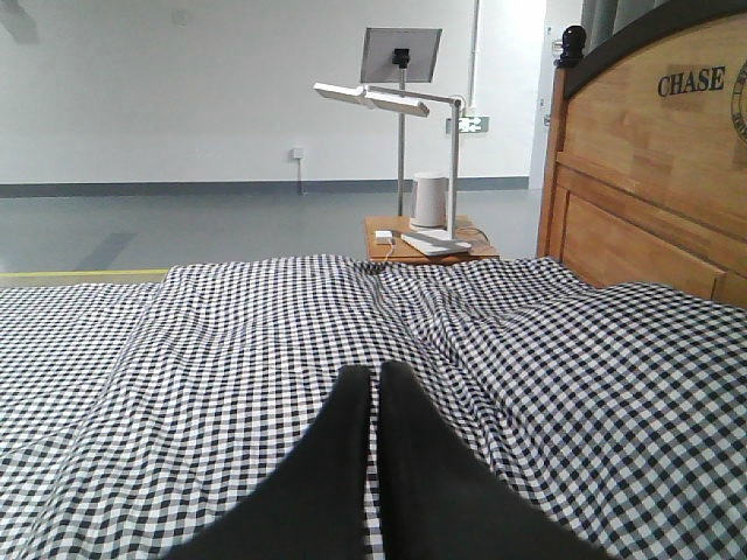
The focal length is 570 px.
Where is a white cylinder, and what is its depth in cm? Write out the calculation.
Position in the image: (428, 186)
Edges: (427, 226), (430, 173)
Size in the image = sqrt((430 - 427)**2 + (226 - 173)**2) = 53 px
Real size ~ 18.2 cm
Depth = focal length * real size / size in the image = 570 * 18.2 / 53 = 195.7 cm
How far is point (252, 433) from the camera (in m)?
0.763
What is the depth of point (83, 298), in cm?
142.2
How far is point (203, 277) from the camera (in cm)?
135.9
